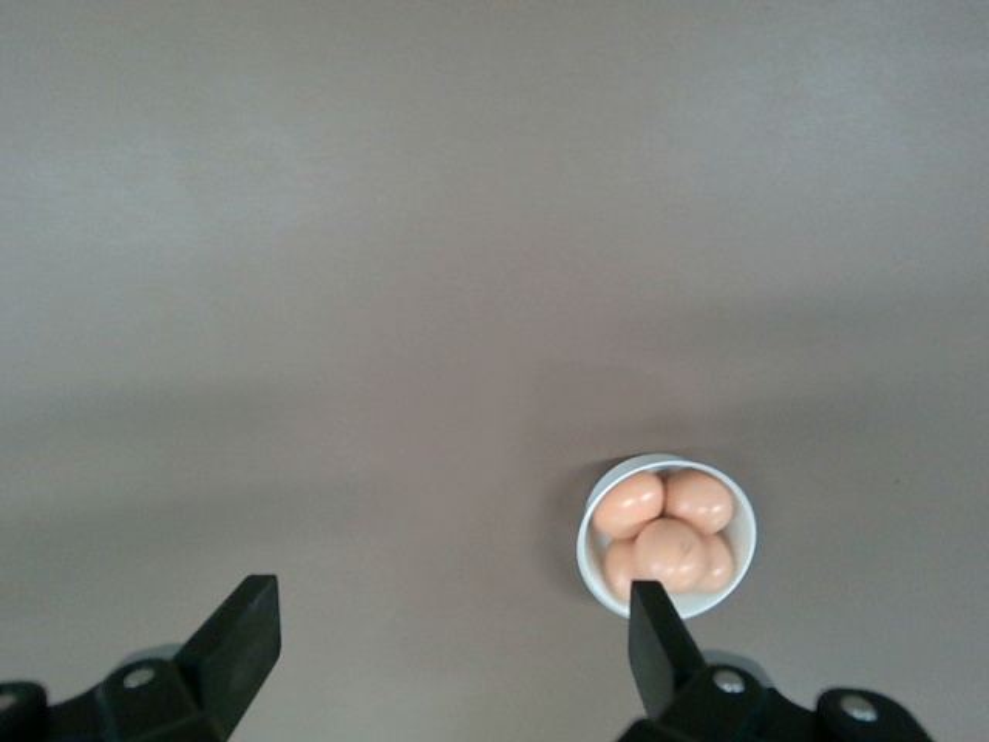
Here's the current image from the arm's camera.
Is a small leftward camera yaw a good way to centre the white bowl at (x=739, y=532)?
No
Annotating this image, I draw a line starting at the gripper and ending at the egg at (x=634, y=503). Does it head right or left?
Right
